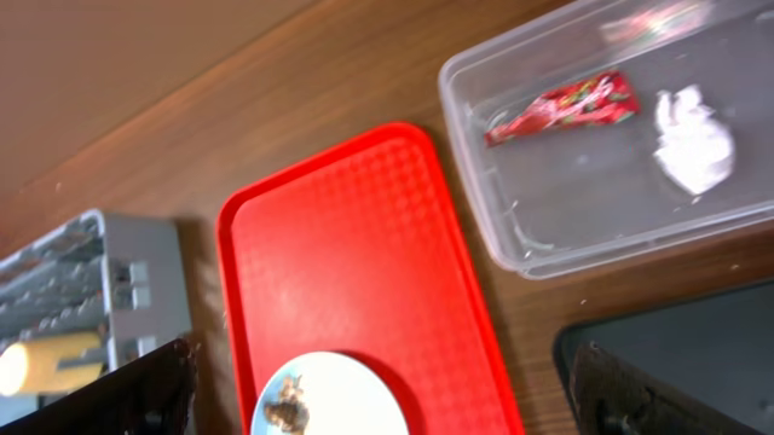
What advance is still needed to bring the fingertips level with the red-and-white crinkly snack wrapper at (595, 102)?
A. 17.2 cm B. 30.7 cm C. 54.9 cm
B
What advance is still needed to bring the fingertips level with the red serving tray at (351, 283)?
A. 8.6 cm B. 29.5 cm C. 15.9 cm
B
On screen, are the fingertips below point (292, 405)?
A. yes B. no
B
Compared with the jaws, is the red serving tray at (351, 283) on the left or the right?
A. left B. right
A
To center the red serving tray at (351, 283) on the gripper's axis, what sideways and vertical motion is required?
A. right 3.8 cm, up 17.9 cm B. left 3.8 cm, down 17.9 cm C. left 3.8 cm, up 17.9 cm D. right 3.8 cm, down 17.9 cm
B
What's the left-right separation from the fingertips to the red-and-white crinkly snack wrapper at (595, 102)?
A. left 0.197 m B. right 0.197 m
B
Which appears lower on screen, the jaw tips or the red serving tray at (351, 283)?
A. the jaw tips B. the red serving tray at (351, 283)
A
